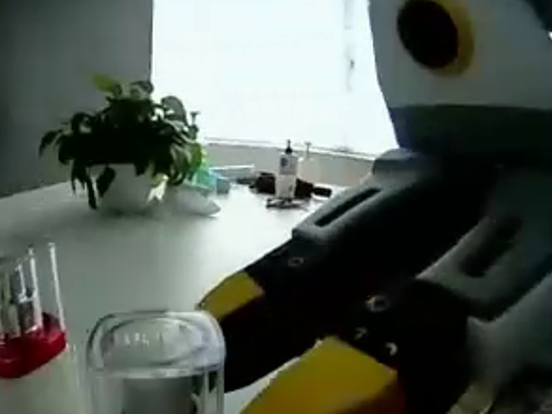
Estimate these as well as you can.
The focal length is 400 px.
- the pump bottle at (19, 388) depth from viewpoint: 11.6 centimetres
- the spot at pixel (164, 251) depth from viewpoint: 65.7 centimetres
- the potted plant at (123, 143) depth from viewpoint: 87.9 centimetres
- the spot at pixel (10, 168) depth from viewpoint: 259.4 centimetres
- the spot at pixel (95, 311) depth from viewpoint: 41.1 centimetres
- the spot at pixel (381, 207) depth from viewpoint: 12.3 centimetres
